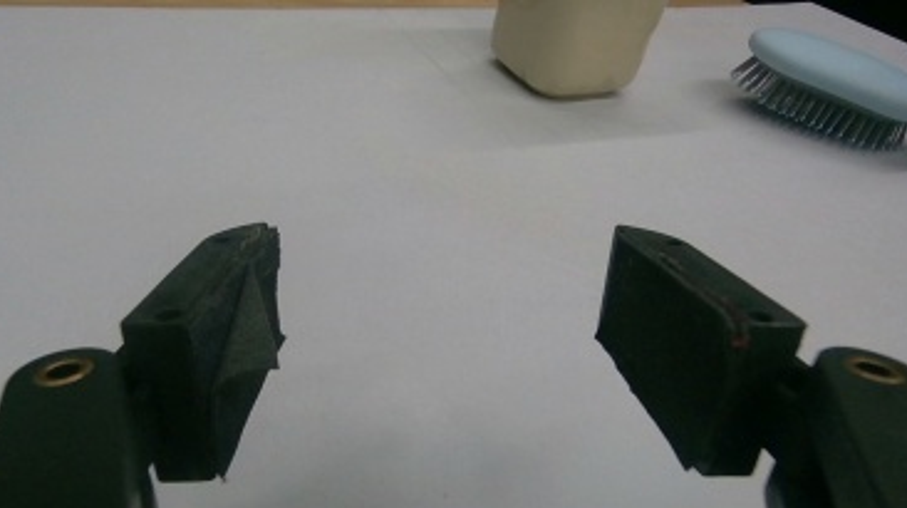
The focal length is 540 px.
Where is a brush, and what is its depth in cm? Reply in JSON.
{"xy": [821, 83], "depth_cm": 34.2}
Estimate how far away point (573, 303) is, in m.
0.209
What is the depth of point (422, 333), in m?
0.188
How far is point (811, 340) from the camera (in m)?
0.211
